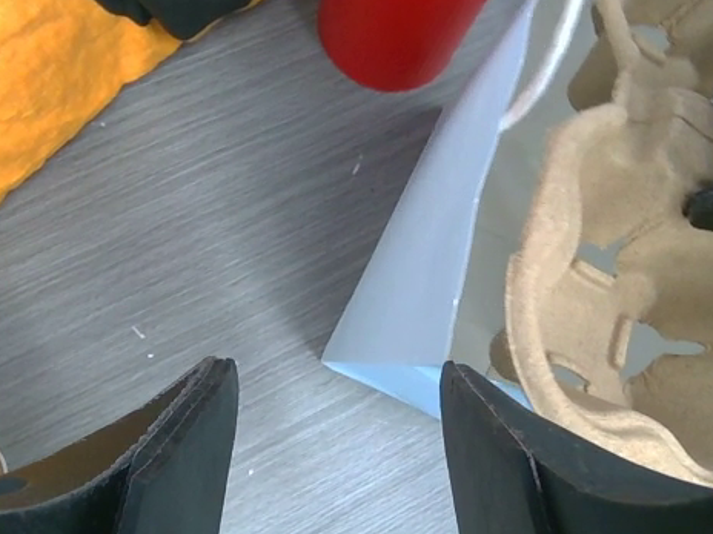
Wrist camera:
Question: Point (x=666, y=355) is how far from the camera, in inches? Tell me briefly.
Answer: Point (x=666, y=355) has a depth from the camera of 8.0 inches.

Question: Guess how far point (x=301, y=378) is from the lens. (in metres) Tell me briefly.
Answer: Point (x=301, y=378) is at a depth of 0.409 metres.

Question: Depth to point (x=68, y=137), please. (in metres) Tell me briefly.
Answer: Along the camera's viewing axis, point (x=68, y=137) is 0.389 metres out.

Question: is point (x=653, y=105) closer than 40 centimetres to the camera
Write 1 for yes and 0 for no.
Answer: 1

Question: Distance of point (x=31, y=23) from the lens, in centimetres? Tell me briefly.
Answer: Relative to the camera, point (x=31, y=23) sits at a depth of 31.0 centimetres.

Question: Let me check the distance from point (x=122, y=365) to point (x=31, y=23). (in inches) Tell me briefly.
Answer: The Euclidean distance from point (x=122, y=365) to point (x=31, y=23) measures 8.2 inches.

